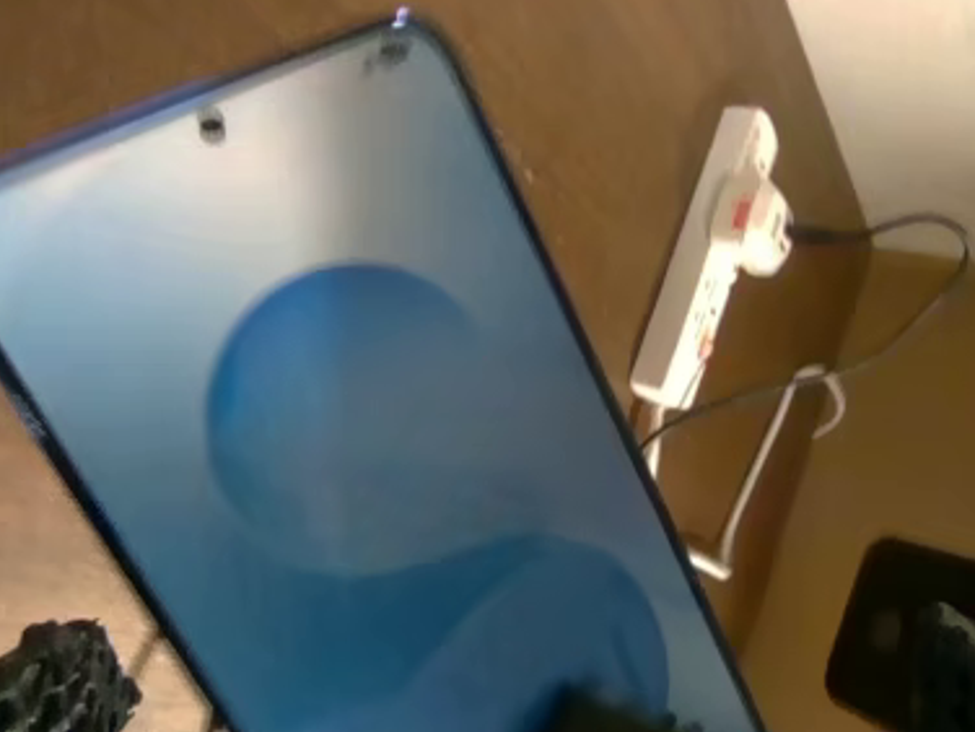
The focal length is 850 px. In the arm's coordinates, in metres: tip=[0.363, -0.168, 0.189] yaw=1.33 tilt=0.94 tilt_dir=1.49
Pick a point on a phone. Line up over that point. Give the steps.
Phone: at (250, 284)
Where the gripper would land: (306, 560)
Error right in the picture ≈ 0.004 m
Error up in the picture ≈ 0.036 m
Picture right, in the arm's axes = (cos(yaw), sin(yaw)) = (cos(1.33), sin(1.33)) = (0.238, 0.971)
Picture up, in the arm's axes = (-sin(yaw), cos(yaw)) = (-0.971, 0.238)
Move = error right * picture right + error up * picture up = 0.004 * (0.238, 0.971) + 0.036 * (-0.971, 0.238) = (-0.034, 0.012) m
Target = tip + move = (0.363, -0.168) + (-0.034, 0.012) = (0.329, -0.156) m
Length of the move = sqrt((-0.034)^2 + 0.012^2) = 0.036 m
Already lined up (within 0.02 m)? 0.036 >= 0.02, so no
